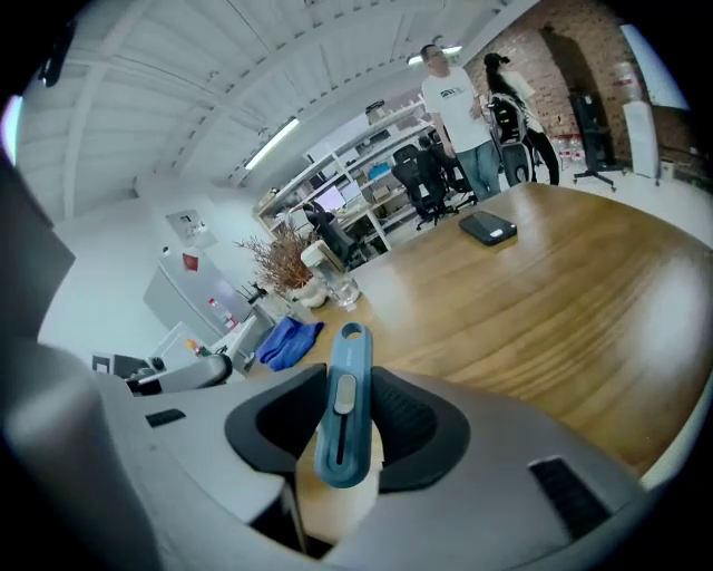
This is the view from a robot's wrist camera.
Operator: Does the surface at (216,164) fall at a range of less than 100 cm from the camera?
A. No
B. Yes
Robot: A.
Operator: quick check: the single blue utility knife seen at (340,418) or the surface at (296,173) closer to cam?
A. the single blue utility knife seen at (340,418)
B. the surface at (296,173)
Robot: A.
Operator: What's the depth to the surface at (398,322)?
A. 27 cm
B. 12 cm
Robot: A.
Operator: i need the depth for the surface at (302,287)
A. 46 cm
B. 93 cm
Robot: A.
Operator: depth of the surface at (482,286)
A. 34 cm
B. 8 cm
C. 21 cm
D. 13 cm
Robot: C.
